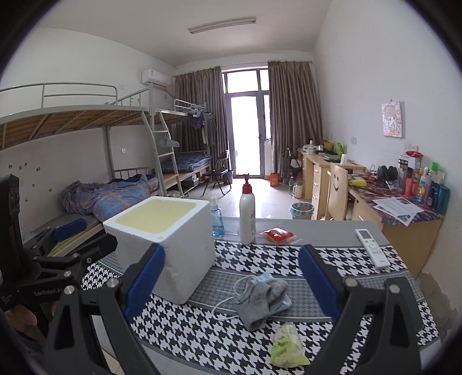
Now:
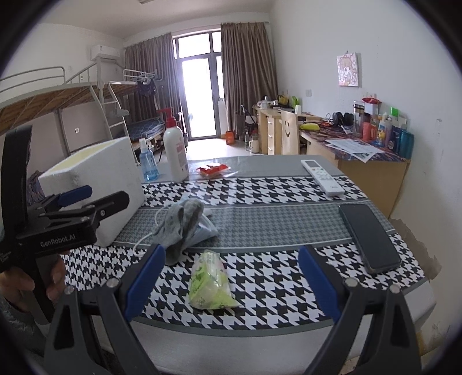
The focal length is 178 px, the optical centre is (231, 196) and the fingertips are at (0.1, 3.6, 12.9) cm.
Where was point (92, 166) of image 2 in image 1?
[180, 236]
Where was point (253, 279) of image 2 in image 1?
[319, 343]
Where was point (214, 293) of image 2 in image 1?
[296, 357]
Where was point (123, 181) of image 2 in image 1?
[202, 246]
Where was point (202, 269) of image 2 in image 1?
[285, 338]
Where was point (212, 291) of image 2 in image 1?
[296, 356]
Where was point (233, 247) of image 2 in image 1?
[303, 317]
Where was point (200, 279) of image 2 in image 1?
[283, 345]
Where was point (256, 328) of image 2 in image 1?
out of view
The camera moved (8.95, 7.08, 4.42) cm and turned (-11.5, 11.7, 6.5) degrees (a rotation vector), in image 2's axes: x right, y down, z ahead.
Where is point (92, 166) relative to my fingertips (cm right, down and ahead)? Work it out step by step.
In image 1: (180, 236)
Lens distortion: too large to triangulate
Estimated depth ~ 20.6 cm
Right of the camera ~ -21.2 cm
Down from the camera ~ -4.7 cm
From the fingertips = (right, down, depth) - fingertips = (-21.2, -4.7, 20.6) - (0.1, 3.6, 12.9) = (-21.3, -8.3, 7.7) cm
Would closing now pinch that exact spot? no
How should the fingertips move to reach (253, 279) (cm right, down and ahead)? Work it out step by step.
In image 1: (319, 343)
Lens distortion: too large to triangulate
Estimated depth ~ 20.3 cm
Right of the camera ~ 2.8 cm
Down from the camera ~ 10.3 cm
From the fingertips = (right, down, depth) - fingertips = (2.8, 10.3, 20.3) - (0.1, 3.6, 12.9) = (2.7, 6.7, 7.4) cm
Would closing now pinch that exact spot? no
